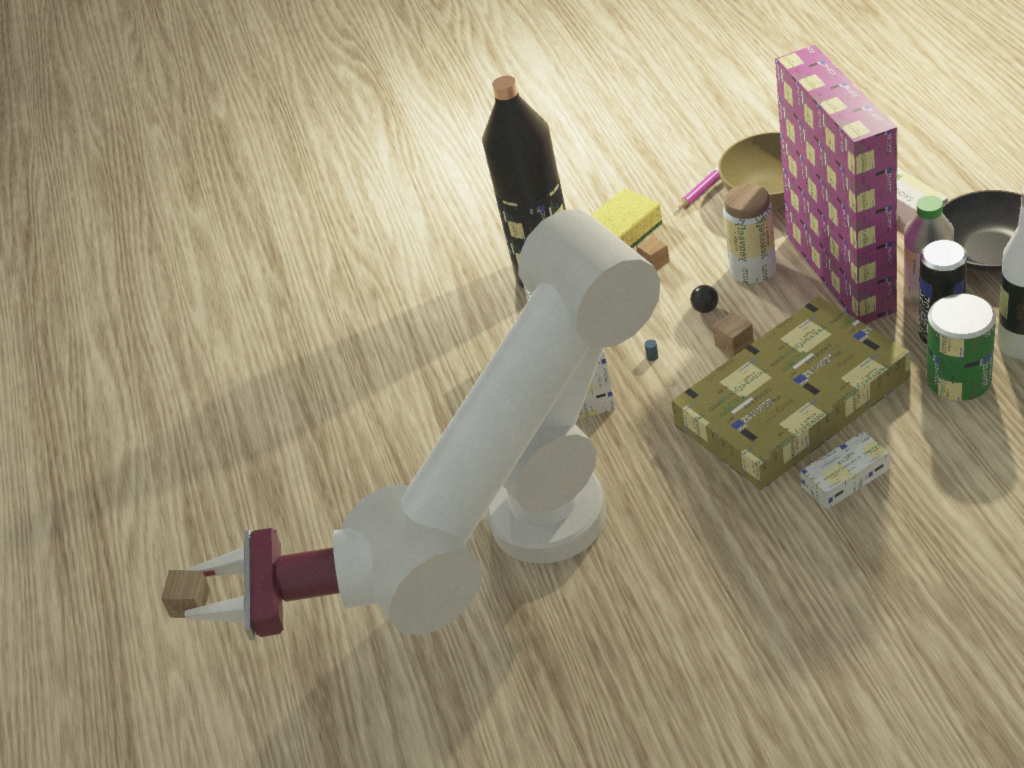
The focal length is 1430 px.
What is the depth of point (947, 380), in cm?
165.4
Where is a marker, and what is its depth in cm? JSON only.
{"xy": [699, 189], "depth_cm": 202.7}
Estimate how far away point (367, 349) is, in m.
1.938
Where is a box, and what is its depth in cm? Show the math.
Pixel: (839, 182)
Edges: (833, 63), (850, 315)
Apparent span = √((850 - 833)² + (315 - 63)²) = 253 px
Real span ≈ 31.5 cm
Distance = focal length × real span / apparent span = 1430 × 31.5 / 253 = 178.0 cm
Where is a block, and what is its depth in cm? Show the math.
Pixel: (733, 334)
Edges: (716, 346), (749, 322)
Apparent span = √((749 - 716)² + (346 - 322)²) = 41 px
Real span ≈ 5.2 cm
Distance = focal length × real span / apparent span = 1430 × 5.2 / 41 = 181.4 cm
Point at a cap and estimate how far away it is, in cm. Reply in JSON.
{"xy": [651, 350], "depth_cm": 180.5}
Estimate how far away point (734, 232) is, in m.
1.827
